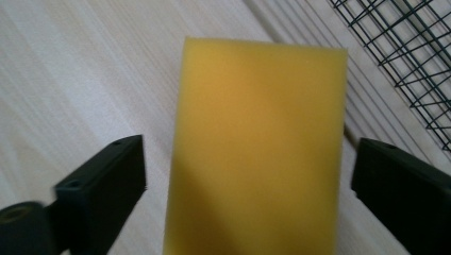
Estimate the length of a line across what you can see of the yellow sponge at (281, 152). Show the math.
Real size ≈ 6.6 cm
Edges: (174, 145), (340, 157)
Size in the image = √((340 − 174)² + (157 − 145)²) = 166 px
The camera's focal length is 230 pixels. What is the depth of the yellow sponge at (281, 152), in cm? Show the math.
Distance = focal length × real size / size in the image = 230 × 6.6 / 166 = 9.1 cm
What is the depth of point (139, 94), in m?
0.13
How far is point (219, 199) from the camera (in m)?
0.09
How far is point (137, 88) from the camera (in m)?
0.13
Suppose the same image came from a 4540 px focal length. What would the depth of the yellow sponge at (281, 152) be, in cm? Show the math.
Distance = focal length × real size / size in the image = 4540 × 6.6 / 166 = 180.5 cm
